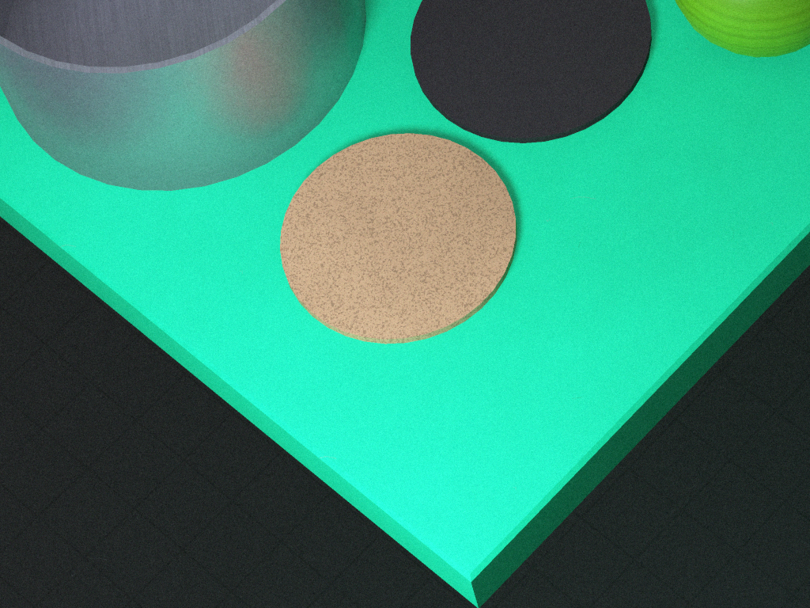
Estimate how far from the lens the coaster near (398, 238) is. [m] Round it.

1.3 m.

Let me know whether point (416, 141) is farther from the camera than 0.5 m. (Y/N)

Y.

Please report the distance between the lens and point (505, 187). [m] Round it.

1.3 m.

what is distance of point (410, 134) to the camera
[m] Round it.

1.3 m.

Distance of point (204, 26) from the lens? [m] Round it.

1.3 m.

